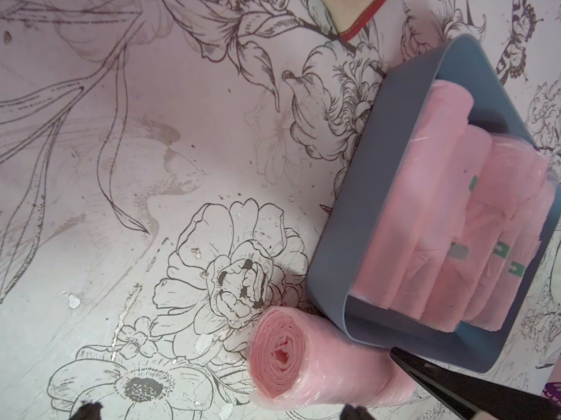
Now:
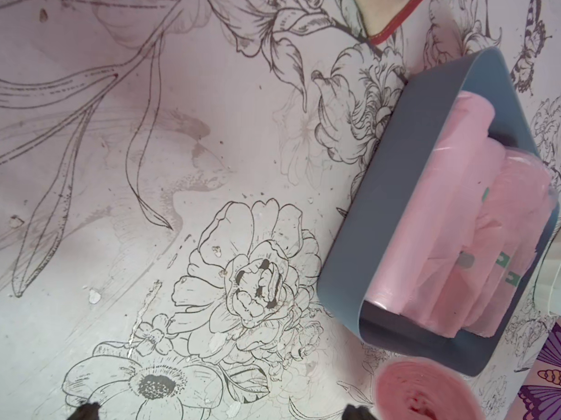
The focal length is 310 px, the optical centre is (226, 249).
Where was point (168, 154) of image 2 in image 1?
[139, 160]
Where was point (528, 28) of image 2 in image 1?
[515, 13]
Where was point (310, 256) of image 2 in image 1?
[295, 254]
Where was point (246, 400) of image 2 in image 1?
[238, 402]
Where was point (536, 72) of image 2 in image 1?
[529, 57]
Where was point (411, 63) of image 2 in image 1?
[388, 57]
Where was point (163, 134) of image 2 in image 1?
[133, 142]
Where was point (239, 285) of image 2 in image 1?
[222, 286]
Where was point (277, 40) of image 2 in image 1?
[243, 44]
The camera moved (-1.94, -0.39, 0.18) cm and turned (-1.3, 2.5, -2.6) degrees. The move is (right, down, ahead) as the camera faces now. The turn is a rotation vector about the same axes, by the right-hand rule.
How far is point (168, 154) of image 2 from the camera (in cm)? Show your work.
In image 1: (139, 160)
Lens distortion: small, but non-square pixels can throw off triangulation
Depth by eye ≈ 14.5 cm
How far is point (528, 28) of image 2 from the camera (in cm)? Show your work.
In image 1: (515, 13)
Lens distortion: small, but non-square pixels can throw off triangulation
Depth by eye ≈ 27.0 cm
